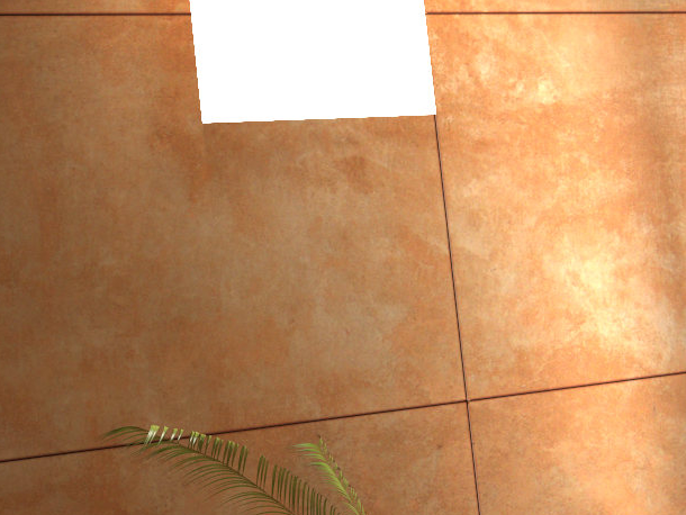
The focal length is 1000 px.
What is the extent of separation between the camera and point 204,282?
7.44 ft

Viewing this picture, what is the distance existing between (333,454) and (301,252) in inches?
19.0

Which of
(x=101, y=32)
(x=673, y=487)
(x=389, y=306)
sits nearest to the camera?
(x=101, y=32)

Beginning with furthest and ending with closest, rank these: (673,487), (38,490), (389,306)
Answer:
(673,487), (389,306), (38,490)

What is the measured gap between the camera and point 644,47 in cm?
278

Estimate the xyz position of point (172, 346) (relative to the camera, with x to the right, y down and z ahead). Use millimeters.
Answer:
(-384, 202, 2224)

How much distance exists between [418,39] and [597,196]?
620 mm

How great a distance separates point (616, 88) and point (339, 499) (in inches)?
51.8

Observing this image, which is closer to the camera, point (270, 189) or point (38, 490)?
point (38, 490)

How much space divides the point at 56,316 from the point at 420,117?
1.01 meters

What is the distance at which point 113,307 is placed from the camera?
219 centimetres

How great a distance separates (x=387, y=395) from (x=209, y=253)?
55 cm

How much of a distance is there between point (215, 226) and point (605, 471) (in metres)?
1.19

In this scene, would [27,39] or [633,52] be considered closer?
[27,39]

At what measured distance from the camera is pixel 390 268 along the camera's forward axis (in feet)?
8.00

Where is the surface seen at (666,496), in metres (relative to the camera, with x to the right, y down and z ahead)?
(0.84, 0.62, 2.65)

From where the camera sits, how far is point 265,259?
2.33 meters

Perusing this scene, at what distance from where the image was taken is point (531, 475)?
2.51 metres

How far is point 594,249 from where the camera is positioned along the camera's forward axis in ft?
8.70

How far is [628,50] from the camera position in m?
2.76

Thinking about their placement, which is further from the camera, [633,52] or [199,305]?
[633,52]

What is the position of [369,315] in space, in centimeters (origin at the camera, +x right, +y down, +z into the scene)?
(6, 14, 241)

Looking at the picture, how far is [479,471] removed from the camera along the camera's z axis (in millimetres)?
2465
